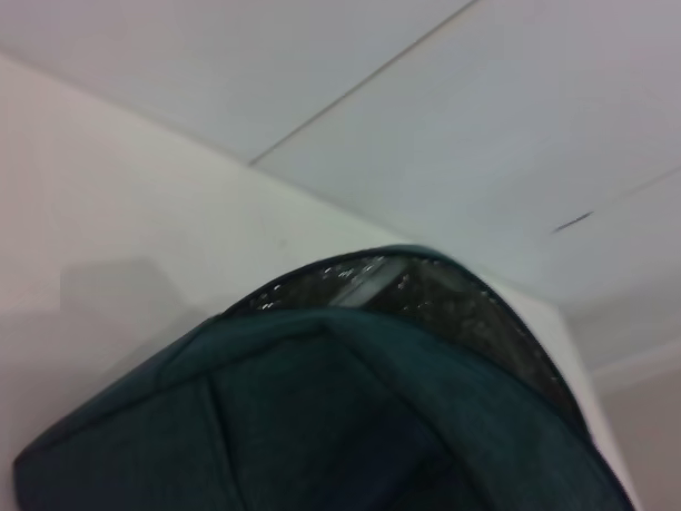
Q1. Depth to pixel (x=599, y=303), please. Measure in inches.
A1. Somewhere near 39.9 in.

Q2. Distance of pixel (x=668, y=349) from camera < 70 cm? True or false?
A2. false

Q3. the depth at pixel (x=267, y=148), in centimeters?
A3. Roughly 51.5 cm.

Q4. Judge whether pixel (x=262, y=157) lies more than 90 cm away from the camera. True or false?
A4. false

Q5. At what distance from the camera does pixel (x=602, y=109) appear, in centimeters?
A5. Roughly 55.5 cm from the viewpoint.

